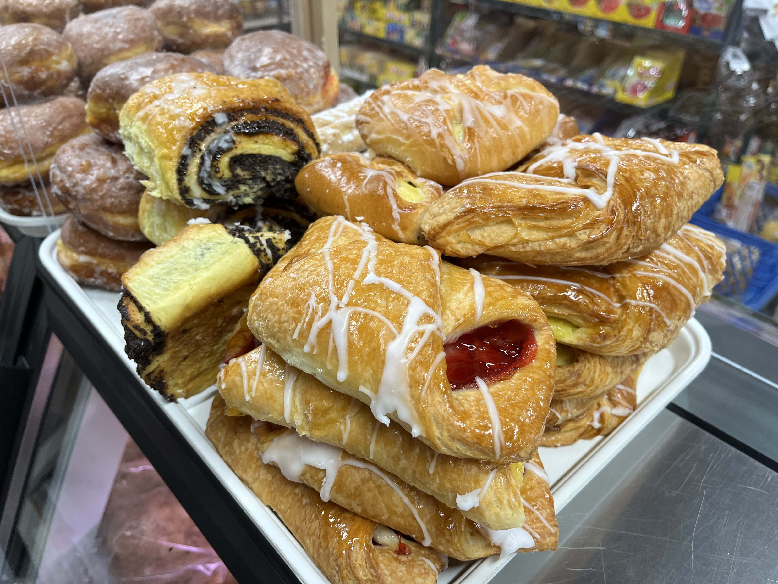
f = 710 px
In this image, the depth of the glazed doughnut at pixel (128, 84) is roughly forty centimetres.
